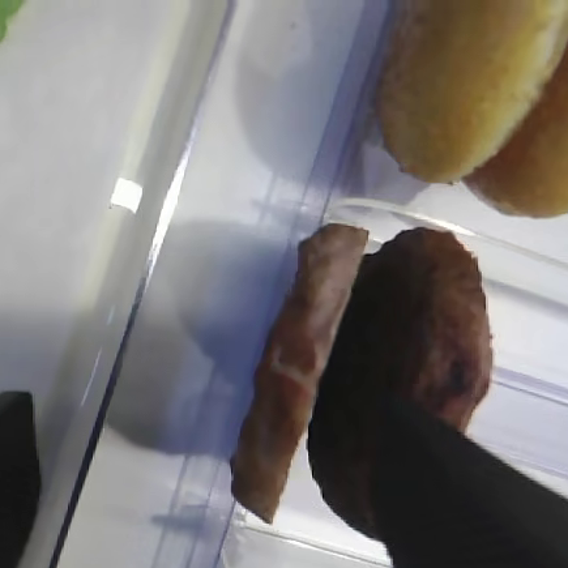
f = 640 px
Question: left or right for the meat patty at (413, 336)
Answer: right

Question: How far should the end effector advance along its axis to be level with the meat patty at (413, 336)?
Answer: about 47 millimeters

